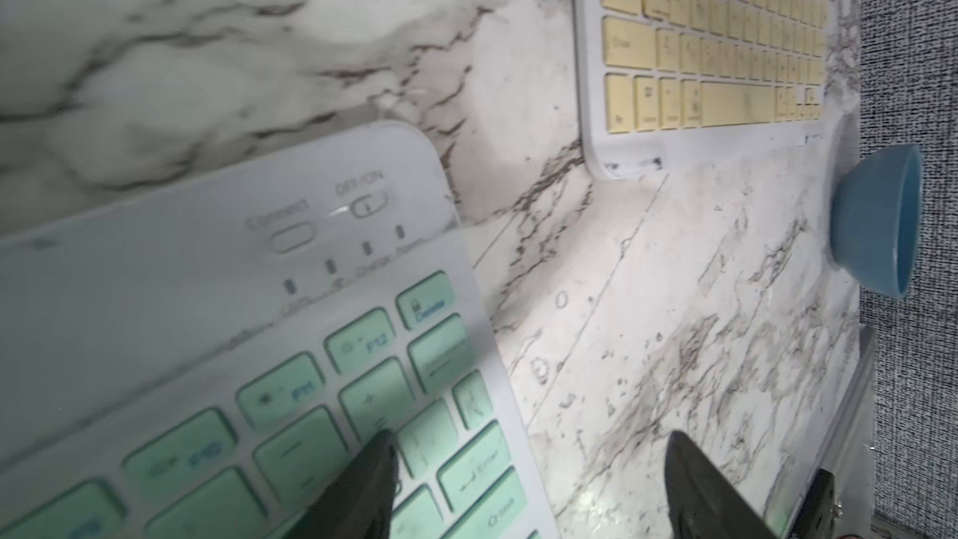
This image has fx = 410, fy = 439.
Q: How much reach is still needed along the approach axis to get level with the blue bowl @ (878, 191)? Round it. Tell me briefly.
A: Approx. 0.22 m.
Q: What lateral offset separates the blue bowl from the gripper's fingertips? Round it. Tell me briefly.
A: Estimate: 0.27 m to the right.
